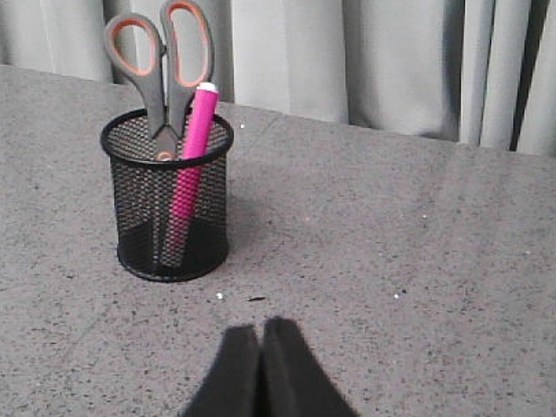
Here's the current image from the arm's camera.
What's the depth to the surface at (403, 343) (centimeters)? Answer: ~42.8 centimeters.
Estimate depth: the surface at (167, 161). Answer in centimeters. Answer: ~43.9 centimeters.
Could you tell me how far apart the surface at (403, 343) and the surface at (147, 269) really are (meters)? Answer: ~0.182 meters.
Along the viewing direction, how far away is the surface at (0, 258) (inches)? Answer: ~19.2 inches.
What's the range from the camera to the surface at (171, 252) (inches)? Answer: ~18.4 inches.
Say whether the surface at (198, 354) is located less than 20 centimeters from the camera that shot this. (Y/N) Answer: N.
